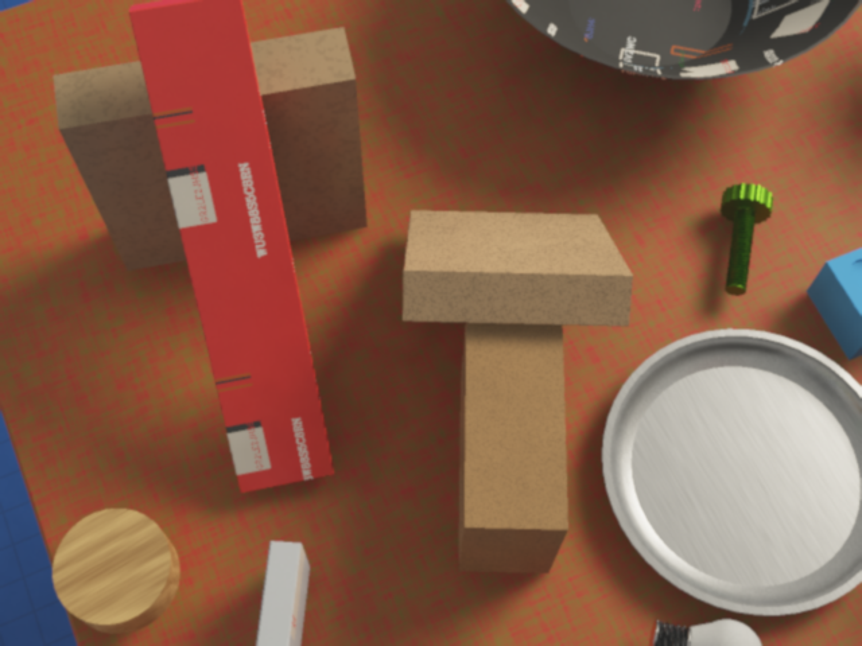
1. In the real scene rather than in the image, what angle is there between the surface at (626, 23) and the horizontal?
0°
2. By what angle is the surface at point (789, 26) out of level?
49°
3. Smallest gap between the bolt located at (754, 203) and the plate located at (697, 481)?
2.4 centimetres
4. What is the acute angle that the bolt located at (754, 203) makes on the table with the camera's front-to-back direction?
11°
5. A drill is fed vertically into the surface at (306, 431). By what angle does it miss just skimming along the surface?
43°
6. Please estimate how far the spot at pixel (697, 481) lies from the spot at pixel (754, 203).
16.3 centimetres
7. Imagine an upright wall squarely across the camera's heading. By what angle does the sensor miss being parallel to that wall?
65°
